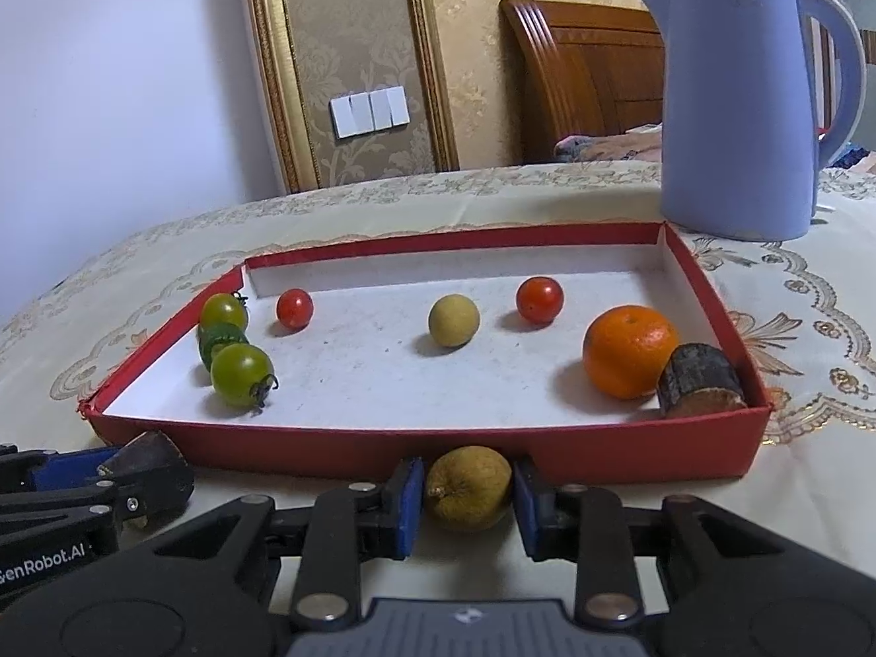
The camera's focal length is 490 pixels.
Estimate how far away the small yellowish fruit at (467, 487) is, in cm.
14.2
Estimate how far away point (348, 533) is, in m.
0.08
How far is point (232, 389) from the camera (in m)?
0.23
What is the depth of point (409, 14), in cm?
93.1
